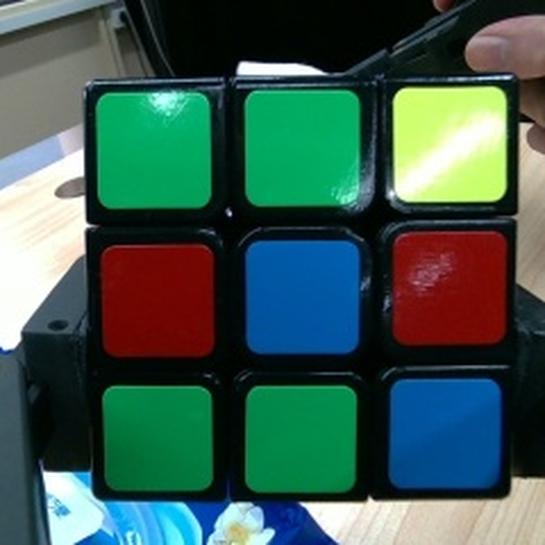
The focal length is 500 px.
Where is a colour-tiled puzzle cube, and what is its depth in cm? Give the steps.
Position in the image: (303, 198)
Endpoints: (89, 287), (514, 287)
Span in the image = 514 - 89 = 425 px
True span ~ 6.0 cm
Distance from the camera = focal length * true span / span in the image = 500 * 6.0 / 425 = 7.1 cm
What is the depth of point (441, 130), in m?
0.068
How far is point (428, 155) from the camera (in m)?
0.069
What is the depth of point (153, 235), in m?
0.071
